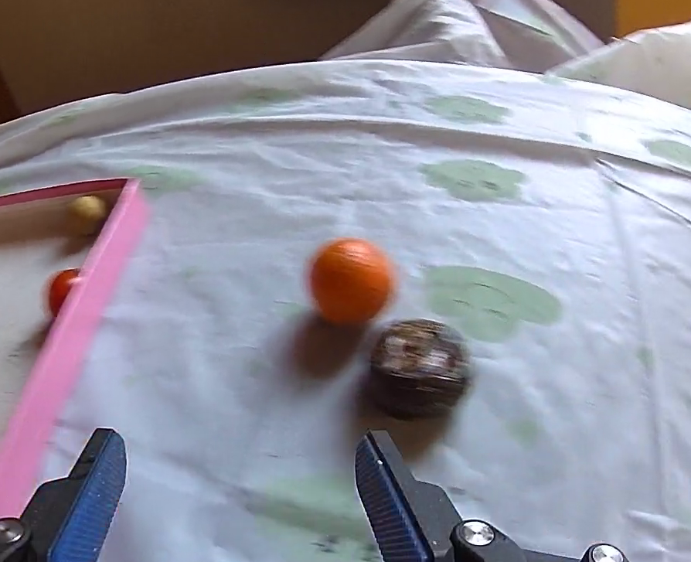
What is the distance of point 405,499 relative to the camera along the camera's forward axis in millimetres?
87

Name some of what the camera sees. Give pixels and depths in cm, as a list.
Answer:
- dark round fruit (420, 368): 17.1 cm

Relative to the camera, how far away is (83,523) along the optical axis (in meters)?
0.073

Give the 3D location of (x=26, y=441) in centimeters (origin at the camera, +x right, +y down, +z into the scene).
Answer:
(-12.5, 6.5, 15.1)

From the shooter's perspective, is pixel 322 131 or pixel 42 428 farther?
pixel 322 131

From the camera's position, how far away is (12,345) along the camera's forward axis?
0.208 metres

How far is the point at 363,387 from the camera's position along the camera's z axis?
0.623ft

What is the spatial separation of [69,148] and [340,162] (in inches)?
10.03

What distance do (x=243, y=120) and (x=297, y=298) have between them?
19.1cm

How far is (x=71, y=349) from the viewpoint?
0.629 ft

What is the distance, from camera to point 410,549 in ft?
0.252

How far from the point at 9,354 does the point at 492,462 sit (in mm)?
239

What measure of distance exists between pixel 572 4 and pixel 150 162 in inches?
35.62

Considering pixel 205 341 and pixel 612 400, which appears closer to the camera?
pixel 612 400

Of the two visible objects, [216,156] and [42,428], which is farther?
[216,156]

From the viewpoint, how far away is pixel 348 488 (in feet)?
0.521

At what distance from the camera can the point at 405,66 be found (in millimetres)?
396

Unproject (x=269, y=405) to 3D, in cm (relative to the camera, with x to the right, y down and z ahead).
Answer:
(-3.0, 5.0, 18.6)
